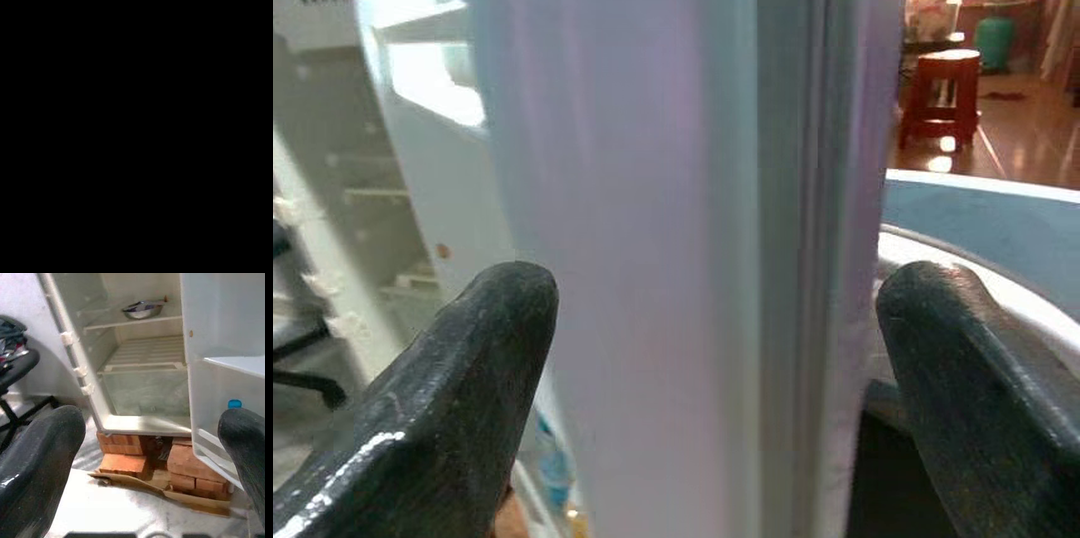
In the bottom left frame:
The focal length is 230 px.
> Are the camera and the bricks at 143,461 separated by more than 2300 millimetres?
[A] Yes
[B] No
[B]
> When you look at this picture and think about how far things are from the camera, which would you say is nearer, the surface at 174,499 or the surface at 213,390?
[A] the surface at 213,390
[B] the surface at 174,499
[A]
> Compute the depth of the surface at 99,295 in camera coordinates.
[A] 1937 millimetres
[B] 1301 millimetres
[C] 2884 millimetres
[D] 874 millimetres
[D]
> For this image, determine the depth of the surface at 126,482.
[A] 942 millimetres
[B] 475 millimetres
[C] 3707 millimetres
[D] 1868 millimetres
[A]
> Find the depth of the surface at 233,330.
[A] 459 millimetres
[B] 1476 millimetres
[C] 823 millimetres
[A]
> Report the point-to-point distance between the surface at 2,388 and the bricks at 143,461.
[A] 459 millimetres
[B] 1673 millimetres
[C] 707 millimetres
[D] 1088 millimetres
[C]
